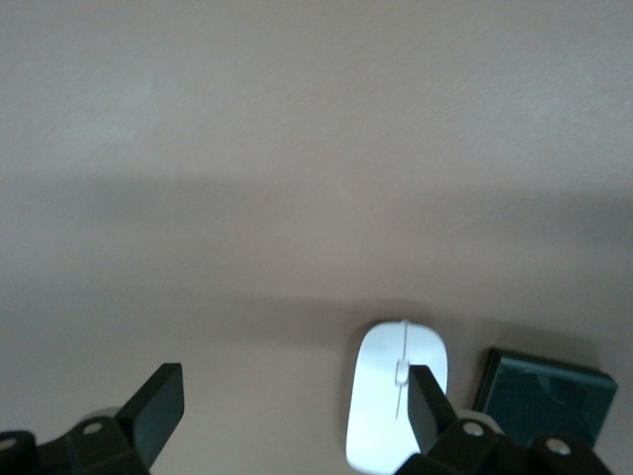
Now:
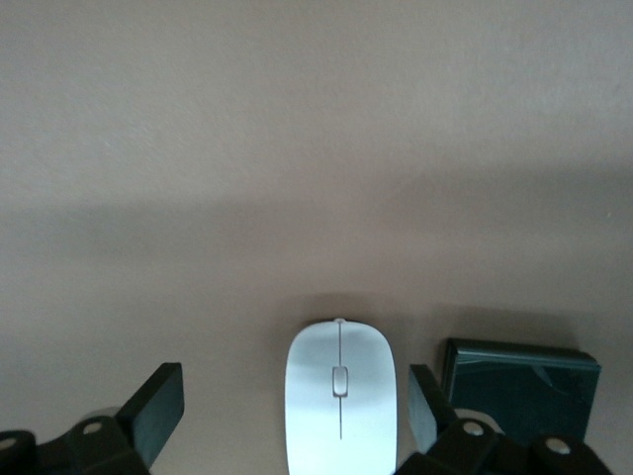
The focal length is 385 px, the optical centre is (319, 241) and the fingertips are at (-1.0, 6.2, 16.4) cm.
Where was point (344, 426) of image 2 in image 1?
[401, 410]
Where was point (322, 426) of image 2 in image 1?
[383, 408]
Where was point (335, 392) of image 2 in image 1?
[397, 381]
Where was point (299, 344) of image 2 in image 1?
[371, 337]
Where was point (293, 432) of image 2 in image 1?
[357, 410]
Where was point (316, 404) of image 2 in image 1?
[381, 389]
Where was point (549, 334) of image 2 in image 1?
[576, 354]
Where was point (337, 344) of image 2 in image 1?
[403, 341]
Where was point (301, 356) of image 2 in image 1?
[372, 347]
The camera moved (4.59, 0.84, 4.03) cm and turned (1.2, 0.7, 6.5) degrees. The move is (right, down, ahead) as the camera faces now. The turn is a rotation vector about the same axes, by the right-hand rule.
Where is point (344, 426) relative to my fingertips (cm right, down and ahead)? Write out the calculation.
In image 1: (401, 410)
Lens distortion: small
Without the rotation = (401, 410) rotated by (-1.2, -0.7, -6.5) degrees = (416, 409)
Disparity in x = 416 − 344 = 72 px
Pixels from centre = 416 − 319 = 97 px
Depth = (focal length × move right − pixels from centre × move ahead) / disparity = (385 × 4.59 − 97 × 4.03) / 72 = (1767.15 − 390.91) / 72 = 1376.24 / 72 = 19.1 cm
Right of the camera = (x − centre x) × depth / focal length = (344 − 319) × 19.1 / 385 = 1.2 cm
Down from the camera = (y − centre y) × depth / focal length = (426 − 241) × 19.1 / 385 = 9.2 cm
From the fingertips = (right, down, depth) − fingertips = (1.2, 9.2, 19.1) − (-1.0, 6.2, 16.4) = (2.2, 3.0, 2.7) cm
Between the fingers? no
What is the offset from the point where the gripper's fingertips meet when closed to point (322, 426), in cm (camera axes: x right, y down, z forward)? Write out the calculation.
In image 1: (383, 408)
Lens distortion: small
Without the rotation = (383, 408) rotated by (-1.2, -0.7, -6.5) degrees = (398, 409)
Disparity in x = 398 − 322 = 76 px
Pixels from centre = 398 − 319 = 79 px
Depth = (focal length × move right − pixels from centre × move ahead) / disparity = (385 × 4.59 − 79 × 4.03) / 76 = (1767.15 − 318.37) / 76 = 1448.78 / 76 = 19.1 cm
Right of the camera = (x − centre x) × depth / focal length = (322 − 319) × 19.1 / 385 = 0.1 cm
Down from the camera = (y − centre y) × depth / focal length = (426 − 241) × 19.1 / 385 = 9.2 cm
From the fingertips = (right, down, depth) − fingertips = (0.1, 9.2, 19.1) − (-1.0, 6.2, 16.4) = (1.1, 3.0, 2.7) cm
Between the fingers? no
